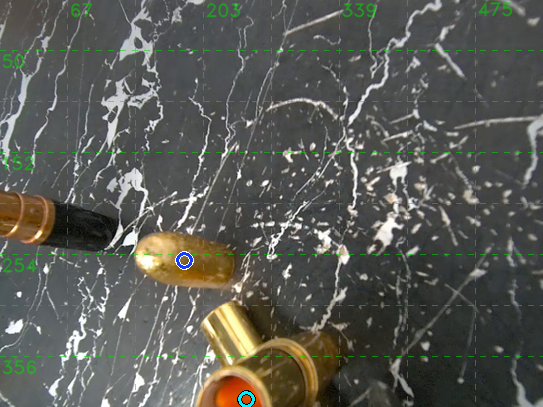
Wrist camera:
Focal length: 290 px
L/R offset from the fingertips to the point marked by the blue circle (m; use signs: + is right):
-0.04
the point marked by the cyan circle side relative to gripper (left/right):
left
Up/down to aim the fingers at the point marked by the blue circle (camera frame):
up
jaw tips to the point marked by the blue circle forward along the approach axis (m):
0.02
